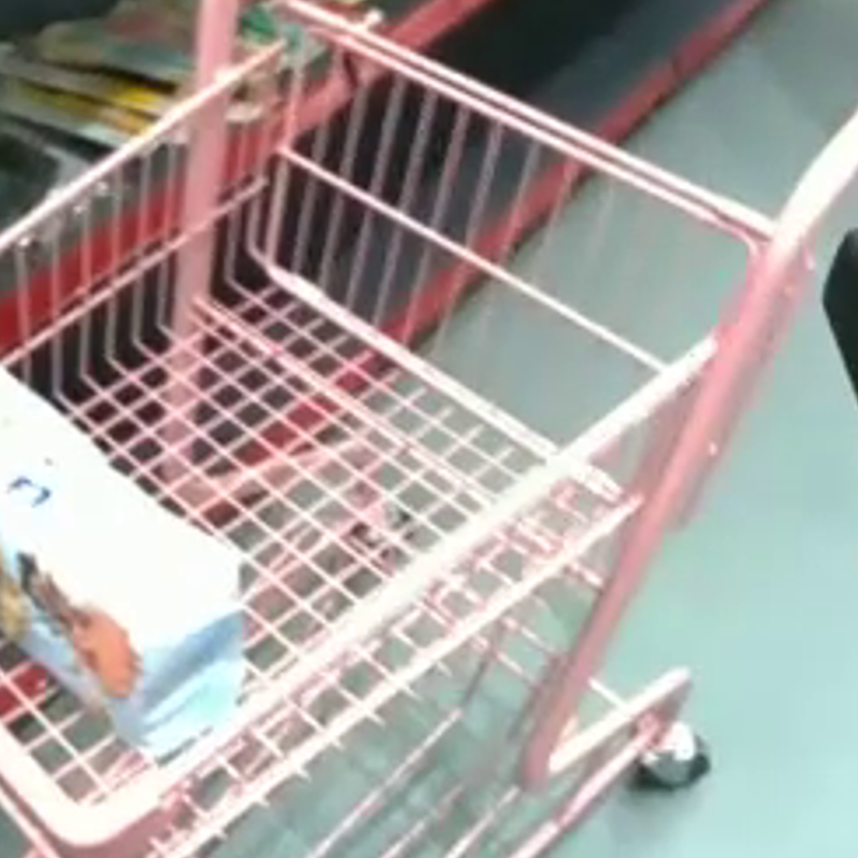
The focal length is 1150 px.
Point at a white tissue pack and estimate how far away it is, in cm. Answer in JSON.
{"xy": [106, 586], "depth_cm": 54.6}
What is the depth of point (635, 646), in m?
1.288
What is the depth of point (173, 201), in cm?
109.7
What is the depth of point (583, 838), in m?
1.149
